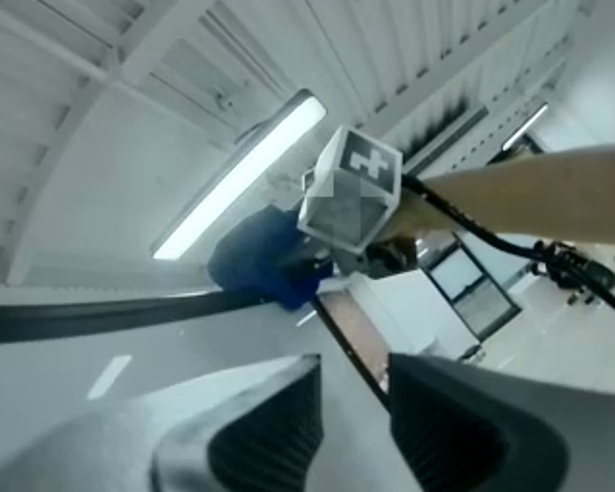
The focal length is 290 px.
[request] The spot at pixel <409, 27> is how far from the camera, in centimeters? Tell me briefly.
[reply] Seen from the camera, the spot at pixel <409, 27> lies at a depth of 165.2 centimeters.
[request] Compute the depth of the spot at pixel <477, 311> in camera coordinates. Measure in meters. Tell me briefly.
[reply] The spot at pixel <477, 311> sits 4.936 meters from the camera.
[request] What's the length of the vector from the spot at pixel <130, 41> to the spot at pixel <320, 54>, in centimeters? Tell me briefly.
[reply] The spot at pixel <130, 41> and the spot at pixel <320, 54> are 105.2 centimeters apart.
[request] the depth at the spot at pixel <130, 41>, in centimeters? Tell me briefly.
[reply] From the lens, the spot at pixel <130, 41> is about 91.5 centimeters away.
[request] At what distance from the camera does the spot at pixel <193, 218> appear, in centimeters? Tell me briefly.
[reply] The range from the camera to the spot at pixel <193, 218> is 146.3 centimeters.
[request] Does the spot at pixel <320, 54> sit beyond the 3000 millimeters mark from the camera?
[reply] no
